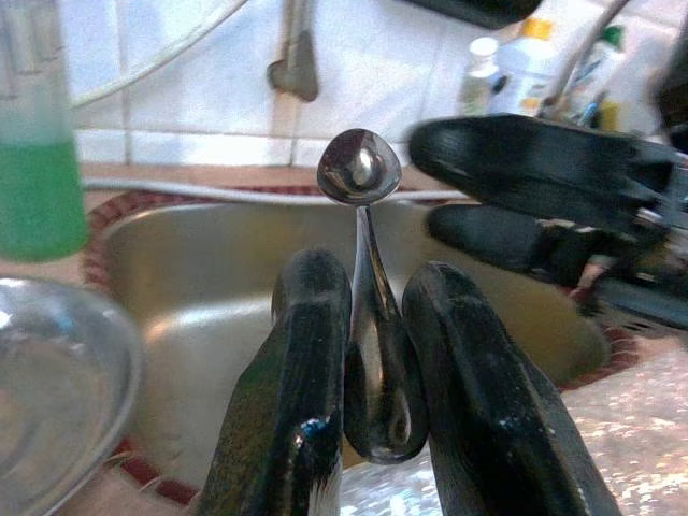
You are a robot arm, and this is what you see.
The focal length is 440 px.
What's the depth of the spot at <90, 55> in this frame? about 39.4 centimetres
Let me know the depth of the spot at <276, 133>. about 52.4 centimetres
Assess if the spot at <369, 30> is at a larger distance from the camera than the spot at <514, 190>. yep
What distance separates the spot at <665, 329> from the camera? about 13.9 centimetres
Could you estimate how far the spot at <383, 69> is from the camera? about 55.0 centimetres
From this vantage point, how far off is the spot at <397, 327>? about 9.3 centimetres
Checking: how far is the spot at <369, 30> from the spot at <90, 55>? about 30.1 centimetres
